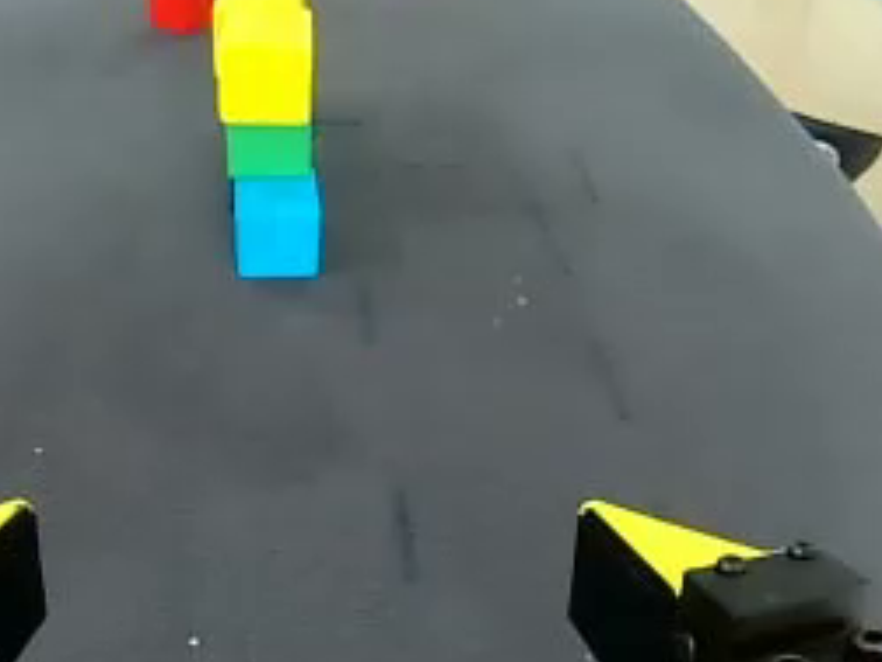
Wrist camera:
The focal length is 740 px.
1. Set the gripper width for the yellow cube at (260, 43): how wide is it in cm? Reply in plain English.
Around 3.0 centimeters, I'd say.
